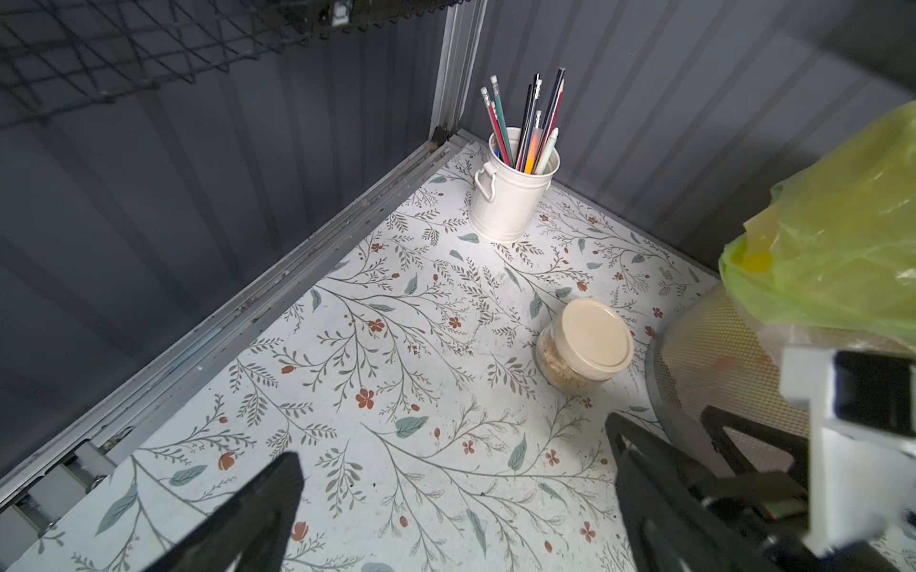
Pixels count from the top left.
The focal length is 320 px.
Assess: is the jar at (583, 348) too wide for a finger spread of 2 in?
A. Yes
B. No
A. Yes
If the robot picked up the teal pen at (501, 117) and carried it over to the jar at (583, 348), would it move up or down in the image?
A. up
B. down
B. down
